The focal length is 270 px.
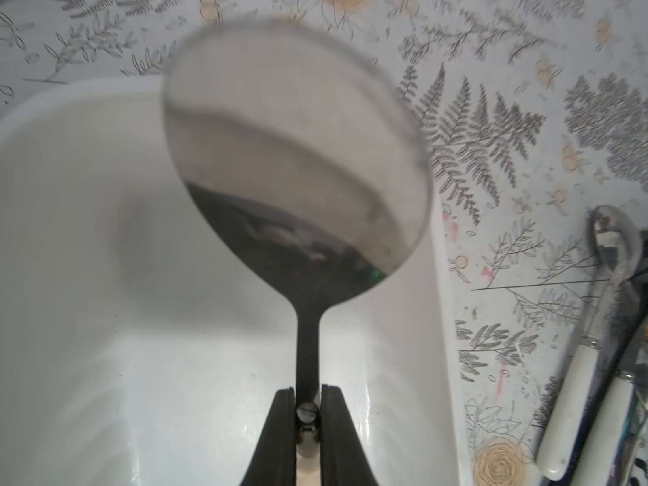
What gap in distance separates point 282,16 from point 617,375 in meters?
0.305

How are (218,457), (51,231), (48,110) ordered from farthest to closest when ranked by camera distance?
(218,457) > (51,231) > (48,110)

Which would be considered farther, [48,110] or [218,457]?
[218,457]

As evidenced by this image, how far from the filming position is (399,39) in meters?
0.181

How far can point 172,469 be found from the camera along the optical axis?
0.137m

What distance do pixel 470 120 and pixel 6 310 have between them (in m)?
0.250

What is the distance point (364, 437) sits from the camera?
0.522ft

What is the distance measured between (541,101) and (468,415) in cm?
20.4

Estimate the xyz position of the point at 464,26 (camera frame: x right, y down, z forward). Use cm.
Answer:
(9.3, -13.6, 19.2)

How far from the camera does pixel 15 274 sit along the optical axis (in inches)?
3.48

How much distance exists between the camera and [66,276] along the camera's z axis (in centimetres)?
11.0

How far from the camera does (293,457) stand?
64 mm

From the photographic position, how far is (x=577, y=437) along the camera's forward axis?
19.0 centimetres

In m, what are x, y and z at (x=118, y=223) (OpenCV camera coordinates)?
(-0.107, -0.009, 0.134)

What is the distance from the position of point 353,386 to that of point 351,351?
0.019 meters

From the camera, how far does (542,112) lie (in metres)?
0.202

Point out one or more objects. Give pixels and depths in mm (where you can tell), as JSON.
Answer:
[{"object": "spoon", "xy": [289, 168]}, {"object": "box", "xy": [36, 295], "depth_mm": 96}]
